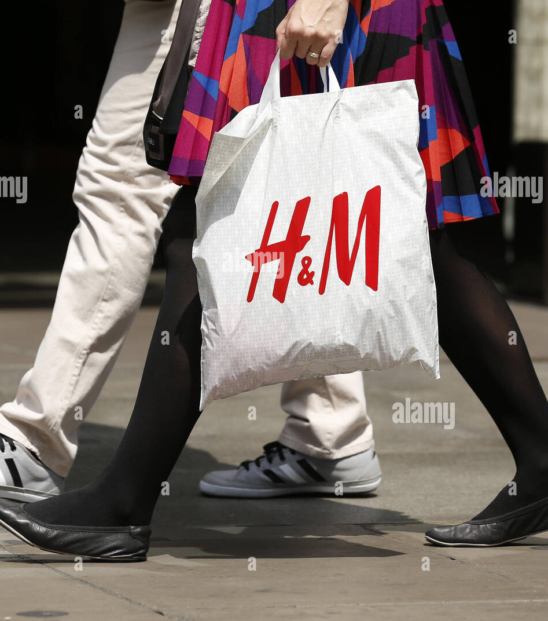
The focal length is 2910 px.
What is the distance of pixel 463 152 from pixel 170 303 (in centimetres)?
75

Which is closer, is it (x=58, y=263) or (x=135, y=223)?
(x=135, y=223)

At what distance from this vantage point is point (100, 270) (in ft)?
24.5

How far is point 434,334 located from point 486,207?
2.15 ft

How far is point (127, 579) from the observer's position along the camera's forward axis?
5939 millimetres

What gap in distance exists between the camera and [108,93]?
24.4 ft

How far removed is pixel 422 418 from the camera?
33.6ft

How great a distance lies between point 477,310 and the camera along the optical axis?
6.36 meters

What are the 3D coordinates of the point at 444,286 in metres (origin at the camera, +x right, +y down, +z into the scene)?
(0.37, -0.05, 6.38)

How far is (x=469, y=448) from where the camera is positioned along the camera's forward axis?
9.24 metres

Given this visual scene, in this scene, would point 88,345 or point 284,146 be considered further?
point 88,345

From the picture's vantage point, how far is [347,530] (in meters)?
7.11

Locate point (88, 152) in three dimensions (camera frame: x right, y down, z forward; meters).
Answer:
(-0.48, -0.41, 7.49)

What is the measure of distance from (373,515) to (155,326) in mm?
1496

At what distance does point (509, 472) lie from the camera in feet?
27.9

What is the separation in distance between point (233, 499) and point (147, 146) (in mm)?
1591

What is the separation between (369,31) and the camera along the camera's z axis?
20.4 ft

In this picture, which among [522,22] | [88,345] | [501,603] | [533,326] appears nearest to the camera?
[501,603]

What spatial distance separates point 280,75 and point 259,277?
55 centimetres

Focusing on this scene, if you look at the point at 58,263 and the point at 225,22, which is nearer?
the point at 225,22

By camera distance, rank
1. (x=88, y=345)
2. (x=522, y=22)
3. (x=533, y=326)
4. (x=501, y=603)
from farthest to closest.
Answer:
(x=522, y=22), (x=533, y=326), (x=88, y=345), (x=501, y=603)

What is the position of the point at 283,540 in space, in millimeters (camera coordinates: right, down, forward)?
(23, 540, 6860)

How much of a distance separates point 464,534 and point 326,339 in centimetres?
104
